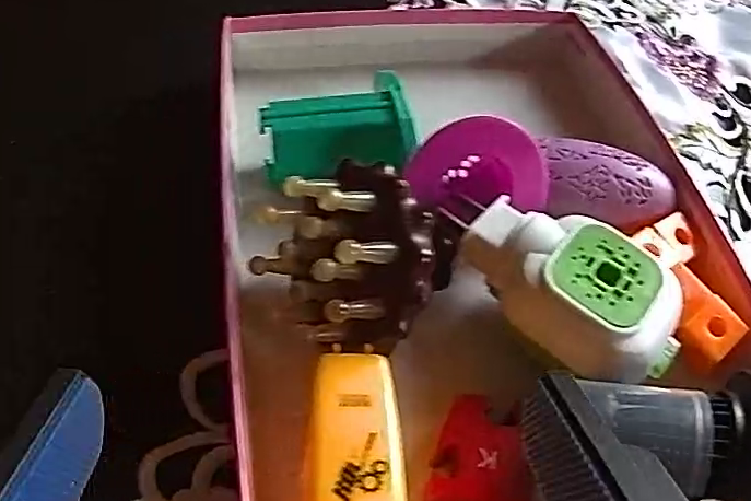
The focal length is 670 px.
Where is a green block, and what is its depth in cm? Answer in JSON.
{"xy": [338, 130], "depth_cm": 25.7}
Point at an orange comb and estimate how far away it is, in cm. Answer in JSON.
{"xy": [356, 480], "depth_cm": 16.5}
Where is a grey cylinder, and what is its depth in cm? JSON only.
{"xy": [699, 420], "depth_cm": 15.7}
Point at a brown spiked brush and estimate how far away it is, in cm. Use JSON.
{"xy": [360, 261], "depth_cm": 19.7}
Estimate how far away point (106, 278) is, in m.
0.249
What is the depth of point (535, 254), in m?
0.208
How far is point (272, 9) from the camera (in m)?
0.379
